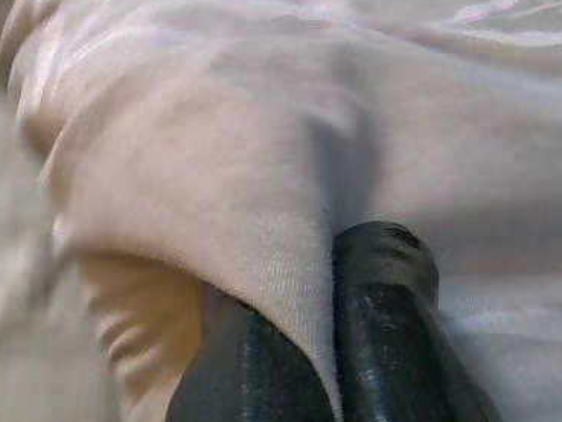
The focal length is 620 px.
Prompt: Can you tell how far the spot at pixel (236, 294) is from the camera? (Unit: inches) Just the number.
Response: 2.8

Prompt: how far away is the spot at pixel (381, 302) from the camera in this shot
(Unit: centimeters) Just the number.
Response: 6.7

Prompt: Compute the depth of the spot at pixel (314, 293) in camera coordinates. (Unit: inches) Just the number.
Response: 2.8

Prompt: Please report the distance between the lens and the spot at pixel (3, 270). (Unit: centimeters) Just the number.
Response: 32.2

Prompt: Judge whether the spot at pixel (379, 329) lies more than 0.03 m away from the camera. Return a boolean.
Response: True

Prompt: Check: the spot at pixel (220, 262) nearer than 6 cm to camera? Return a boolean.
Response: False

